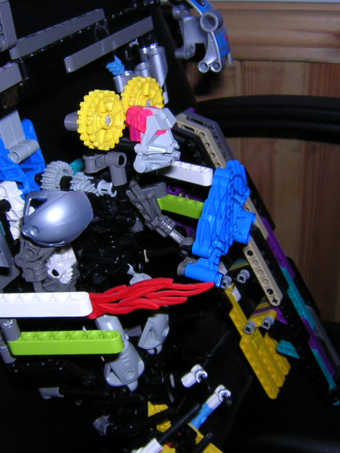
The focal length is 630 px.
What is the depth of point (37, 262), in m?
0.324
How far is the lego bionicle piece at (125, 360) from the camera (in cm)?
32.5
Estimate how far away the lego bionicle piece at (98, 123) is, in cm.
29.6
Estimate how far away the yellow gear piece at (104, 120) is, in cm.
29.6
